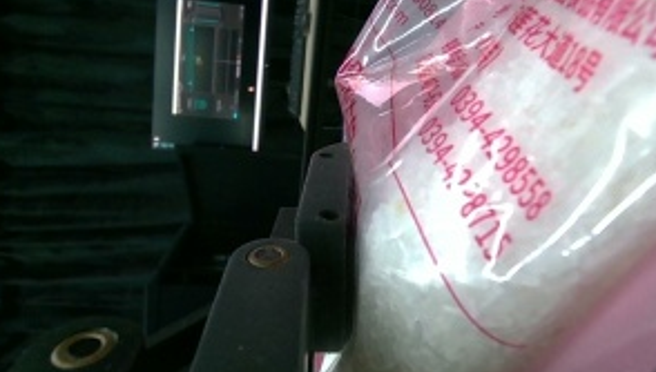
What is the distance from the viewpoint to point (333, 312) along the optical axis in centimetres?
8.3

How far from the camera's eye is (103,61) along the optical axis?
5.848ft

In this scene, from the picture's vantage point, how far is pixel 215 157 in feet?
5.423

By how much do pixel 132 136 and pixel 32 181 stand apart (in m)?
0.394

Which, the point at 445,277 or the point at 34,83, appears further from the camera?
the point at 34,83

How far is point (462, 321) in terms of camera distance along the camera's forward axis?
62mm

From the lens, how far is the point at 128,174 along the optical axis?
1.879m

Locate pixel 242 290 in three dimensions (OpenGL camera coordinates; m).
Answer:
(-0.012, -0.015, -0.071)

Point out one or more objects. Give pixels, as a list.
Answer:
- bag [567, 174]

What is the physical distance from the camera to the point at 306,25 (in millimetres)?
1373

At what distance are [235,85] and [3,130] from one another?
87.0 cm

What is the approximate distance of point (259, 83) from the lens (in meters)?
1.645

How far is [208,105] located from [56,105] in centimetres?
59.5

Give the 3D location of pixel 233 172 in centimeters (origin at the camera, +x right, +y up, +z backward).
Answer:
(-31.6, 4.5, -168.1)

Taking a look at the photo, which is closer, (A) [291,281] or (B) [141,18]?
(A) [291,281]

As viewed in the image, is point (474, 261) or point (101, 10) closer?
point (474, 261)

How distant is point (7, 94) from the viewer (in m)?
1.783

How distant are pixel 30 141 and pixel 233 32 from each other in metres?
0.862
